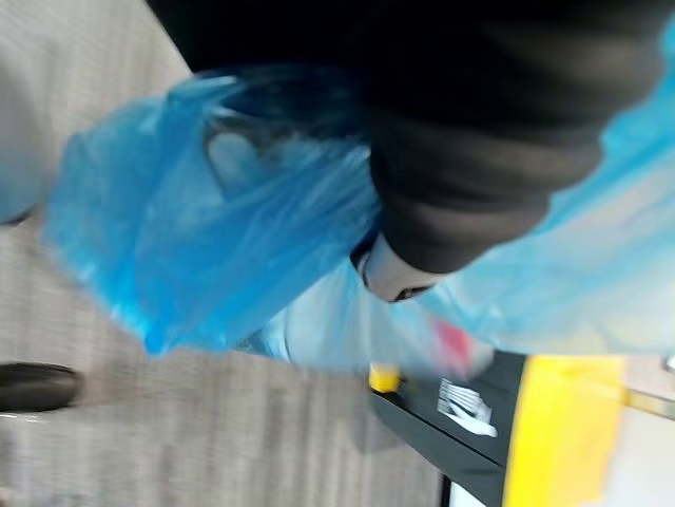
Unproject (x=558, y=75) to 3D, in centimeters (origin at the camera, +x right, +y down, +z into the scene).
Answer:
(2.7, -2.3, 4.0)

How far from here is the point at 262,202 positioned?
0.348ft

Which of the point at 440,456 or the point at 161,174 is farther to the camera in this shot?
the point at 440,456

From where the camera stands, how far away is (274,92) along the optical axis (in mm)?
84

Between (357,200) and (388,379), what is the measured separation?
770 millimetres

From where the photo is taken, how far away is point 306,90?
0.082 meters

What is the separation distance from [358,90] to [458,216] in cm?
4.0

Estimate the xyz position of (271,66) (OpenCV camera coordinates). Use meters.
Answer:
(-0.018, -0.048, 0.078)

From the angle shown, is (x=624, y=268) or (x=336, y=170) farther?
(x=624, y=268)

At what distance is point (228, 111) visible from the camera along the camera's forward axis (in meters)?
0.096

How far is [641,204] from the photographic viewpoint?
0.117 metres

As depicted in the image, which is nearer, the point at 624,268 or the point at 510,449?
the point at 624,268

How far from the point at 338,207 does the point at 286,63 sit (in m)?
0.040

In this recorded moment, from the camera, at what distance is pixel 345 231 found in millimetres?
102

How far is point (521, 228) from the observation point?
6.3cm

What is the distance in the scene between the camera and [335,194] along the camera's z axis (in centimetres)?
9.9
